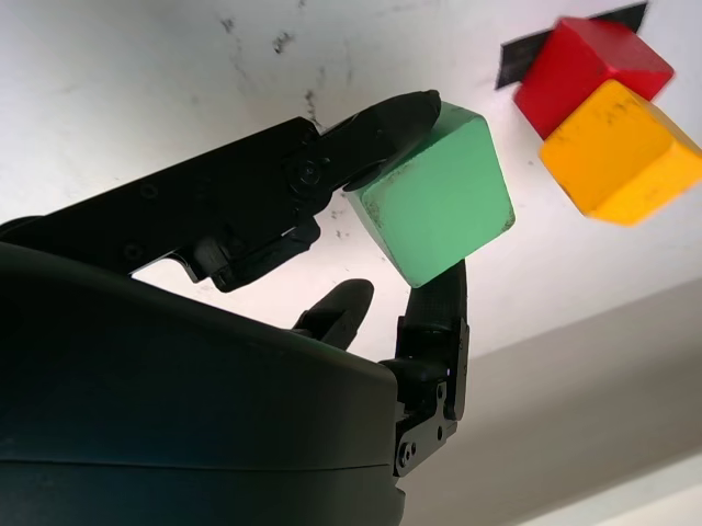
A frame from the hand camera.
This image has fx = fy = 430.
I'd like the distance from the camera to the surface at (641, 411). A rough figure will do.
~71 centimetres

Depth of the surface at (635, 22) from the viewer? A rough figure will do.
~23 centimetres

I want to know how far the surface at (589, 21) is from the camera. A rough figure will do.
~22 centimetres

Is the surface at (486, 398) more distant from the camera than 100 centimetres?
no

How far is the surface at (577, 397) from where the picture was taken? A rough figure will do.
~73 centimetres

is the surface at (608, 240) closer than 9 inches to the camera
no

